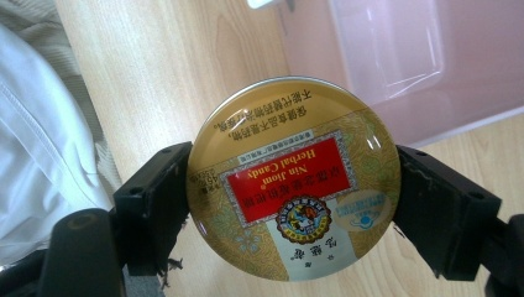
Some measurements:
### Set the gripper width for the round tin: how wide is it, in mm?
About 65 millimeters.

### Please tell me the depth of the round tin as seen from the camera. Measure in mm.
About 80 millimeters.

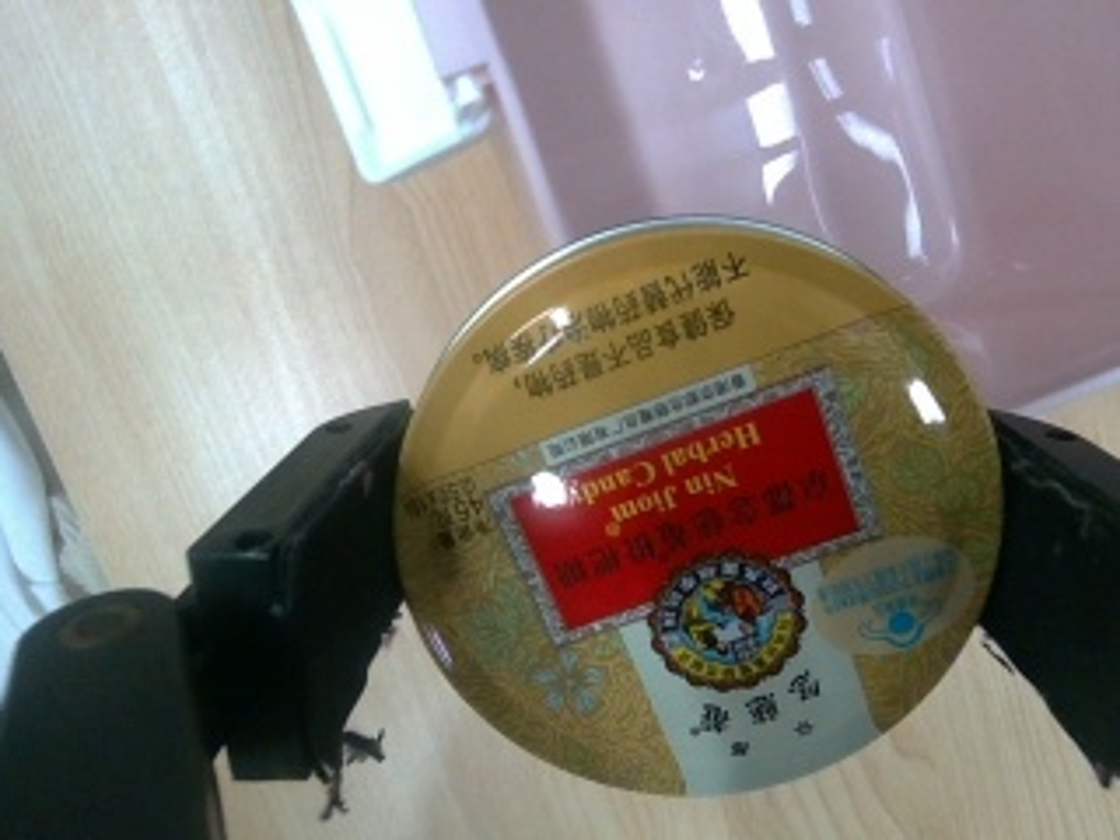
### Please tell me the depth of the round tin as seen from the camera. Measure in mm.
About 79 millimeters.

